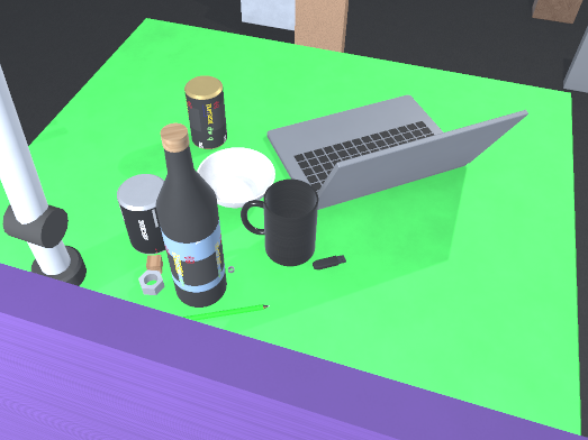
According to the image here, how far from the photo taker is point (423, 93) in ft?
3.832

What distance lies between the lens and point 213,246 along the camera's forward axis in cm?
74.9

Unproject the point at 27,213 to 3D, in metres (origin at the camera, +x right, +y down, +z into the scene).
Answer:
(-0.340, -0.008, 0.726)

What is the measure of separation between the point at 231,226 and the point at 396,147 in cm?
30.0

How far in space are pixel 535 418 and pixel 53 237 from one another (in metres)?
0.661

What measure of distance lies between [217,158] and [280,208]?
0.171 meters

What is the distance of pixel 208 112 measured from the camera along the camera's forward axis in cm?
98.2

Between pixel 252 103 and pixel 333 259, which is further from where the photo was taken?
pixel 252 103

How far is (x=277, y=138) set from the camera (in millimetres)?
1055

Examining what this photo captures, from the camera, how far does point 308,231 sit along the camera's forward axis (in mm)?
836

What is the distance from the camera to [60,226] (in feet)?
2.525

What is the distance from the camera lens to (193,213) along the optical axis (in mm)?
689

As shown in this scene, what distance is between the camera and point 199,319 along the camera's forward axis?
81.7 centimetres

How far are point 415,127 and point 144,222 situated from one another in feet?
1.767

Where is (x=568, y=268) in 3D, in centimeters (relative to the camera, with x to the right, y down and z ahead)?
(41.4, 7.3, 89.2)
